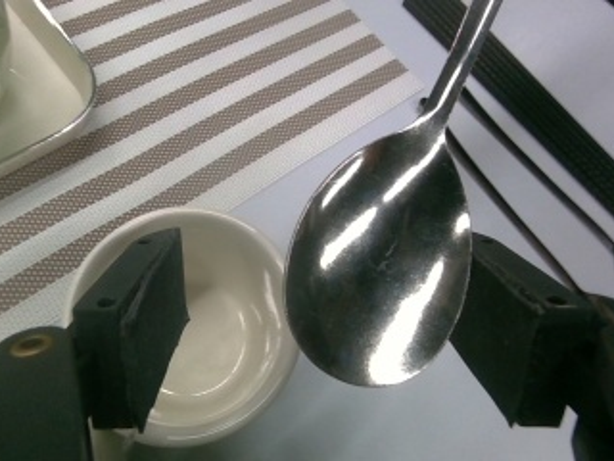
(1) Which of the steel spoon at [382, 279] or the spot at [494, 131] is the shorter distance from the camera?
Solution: Measured from the camera, the closer of the steel spoon at [382, 279] and the spot at [494, 131] is the steel spoon at [382, 279].
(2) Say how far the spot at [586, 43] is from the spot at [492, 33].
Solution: Straight-line distance, the spot at [586, 43] to the spot at [492, 33]: 3.2 inches.
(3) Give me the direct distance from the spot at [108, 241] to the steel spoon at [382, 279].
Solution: The direct distance between the spot at [108, 241] and the steel spoon at [382, 279] works out to 2.4 inches.
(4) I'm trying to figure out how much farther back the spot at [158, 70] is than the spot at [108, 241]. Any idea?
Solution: The distance from the camera to the spot at [158, 70] exceeds that to the spot at [108, 241] by 4.9 inches.
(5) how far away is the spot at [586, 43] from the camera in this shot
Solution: In this image, the depth of the spot at [586, 43] is roughly 12.4 inches.
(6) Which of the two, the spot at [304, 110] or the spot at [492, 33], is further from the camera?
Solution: Of the pair the spot at [304, 110] and the spot at [492, 33], the one farther out is the spot at [492, 33].
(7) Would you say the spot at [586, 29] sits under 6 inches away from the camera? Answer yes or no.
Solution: no
